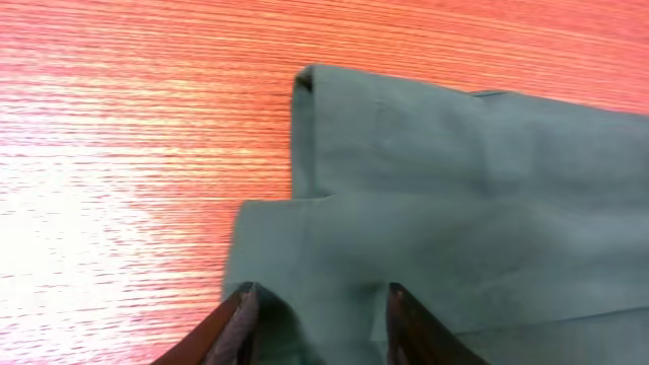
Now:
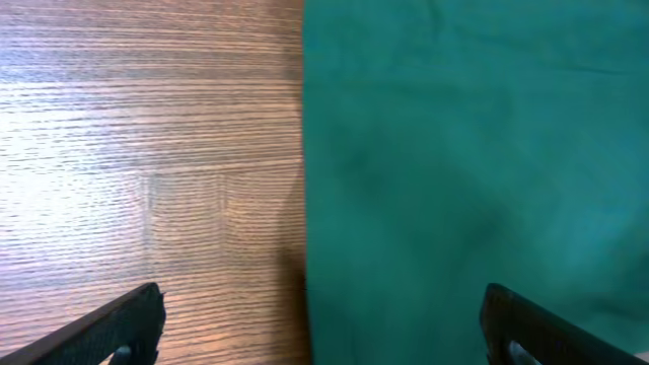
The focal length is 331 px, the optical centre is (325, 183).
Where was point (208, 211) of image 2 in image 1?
out of view
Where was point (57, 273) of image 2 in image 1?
out of view
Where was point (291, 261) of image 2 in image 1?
out of view
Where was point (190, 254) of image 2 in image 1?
out of view
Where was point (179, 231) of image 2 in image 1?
out of view
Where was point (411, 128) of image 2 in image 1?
out of view
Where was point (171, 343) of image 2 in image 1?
out of view
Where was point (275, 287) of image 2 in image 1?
out of view
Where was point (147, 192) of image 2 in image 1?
out of view
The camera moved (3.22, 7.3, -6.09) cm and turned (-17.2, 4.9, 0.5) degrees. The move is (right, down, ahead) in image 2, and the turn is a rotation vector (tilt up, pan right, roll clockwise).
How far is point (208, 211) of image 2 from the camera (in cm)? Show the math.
Same point in image 1: out of view, so can't triangulate
Depth ≈ 16.9 cm
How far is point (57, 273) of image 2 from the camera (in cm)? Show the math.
Same point in image 1: out of view, so can't triangulate
Depth ≈ 15.1 cm
